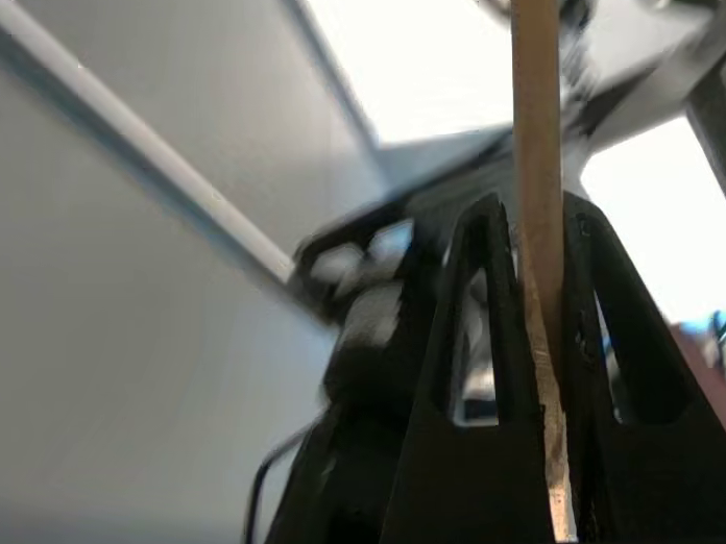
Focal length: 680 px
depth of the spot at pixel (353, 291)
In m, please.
It's about 0.428 m away.
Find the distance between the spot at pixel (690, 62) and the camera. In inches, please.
Close to 11.6 in.
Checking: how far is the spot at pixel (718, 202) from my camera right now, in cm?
Maybe 32.2 cm.
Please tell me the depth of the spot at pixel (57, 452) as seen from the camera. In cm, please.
About 37.8 cm.
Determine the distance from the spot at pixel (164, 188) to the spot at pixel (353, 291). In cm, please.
18.1 cm
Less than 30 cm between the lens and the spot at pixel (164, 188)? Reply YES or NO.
NO
